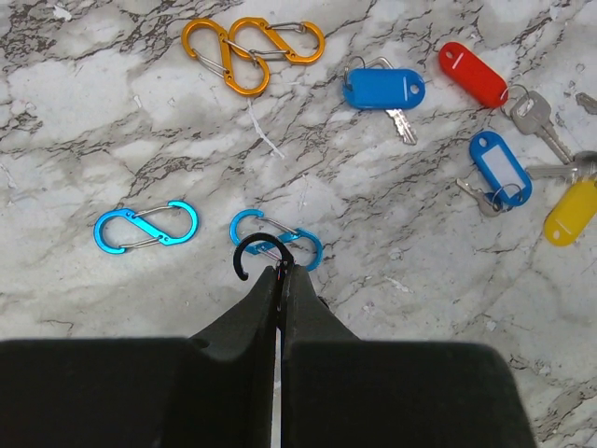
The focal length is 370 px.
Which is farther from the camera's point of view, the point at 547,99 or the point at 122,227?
the point at 547,99

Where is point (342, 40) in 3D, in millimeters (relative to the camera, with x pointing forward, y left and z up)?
(204, -23, 105)

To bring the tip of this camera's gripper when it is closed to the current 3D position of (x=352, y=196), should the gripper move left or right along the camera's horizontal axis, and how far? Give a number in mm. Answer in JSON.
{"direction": "right", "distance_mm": 35}

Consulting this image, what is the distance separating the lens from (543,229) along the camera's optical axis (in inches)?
8.63

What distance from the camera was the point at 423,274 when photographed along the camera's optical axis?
0.689 feet

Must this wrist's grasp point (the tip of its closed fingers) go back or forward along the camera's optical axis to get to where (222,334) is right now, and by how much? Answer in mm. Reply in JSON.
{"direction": "back", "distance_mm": 70}

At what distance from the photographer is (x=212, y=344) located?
0.071 meters

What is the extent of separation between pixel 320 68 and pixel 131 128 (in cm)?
10.6

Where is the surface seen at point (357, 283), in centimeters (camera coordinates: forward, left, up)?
(20.5, -3.1, -3.0)

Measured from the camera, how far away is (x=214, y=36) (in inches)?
7.63

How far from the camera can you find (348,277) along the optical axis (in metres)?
0.204

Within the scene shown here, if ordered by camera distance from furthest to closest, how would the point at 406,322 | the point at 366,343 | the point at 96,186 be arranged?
the point at 406,322, the point at 96,186, the point at 366,343

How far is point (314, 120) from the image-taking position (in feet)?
0.662

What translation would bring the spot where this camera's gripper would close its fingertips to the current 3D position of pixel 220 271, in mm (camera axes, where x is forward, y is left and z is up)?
(46, 36, -4)

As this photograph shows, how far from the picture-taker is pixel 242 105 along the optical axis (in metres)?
0.197

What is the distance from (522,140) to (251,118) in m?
0.162

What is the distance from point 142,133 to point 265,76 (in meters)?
0.071

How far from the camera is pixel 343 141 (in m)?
0.204

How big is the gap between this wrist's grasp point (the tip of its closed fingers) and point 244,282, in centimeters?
5.4

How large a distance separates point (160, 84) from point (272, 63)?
6.1cm

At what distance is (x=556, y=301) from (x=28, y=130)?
31.1 centimetres

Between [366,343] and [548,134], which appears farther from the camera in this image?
[548,134]

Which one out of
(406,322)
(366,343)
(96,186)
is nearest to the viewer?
(366,343)

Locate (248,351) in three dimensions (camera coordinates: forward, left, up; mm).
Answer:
(62, 9, -21)

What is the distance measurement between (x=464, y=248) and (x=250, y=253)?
0.124 meters

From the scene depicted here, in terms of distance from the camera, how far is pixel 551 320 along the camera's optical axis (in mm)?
220
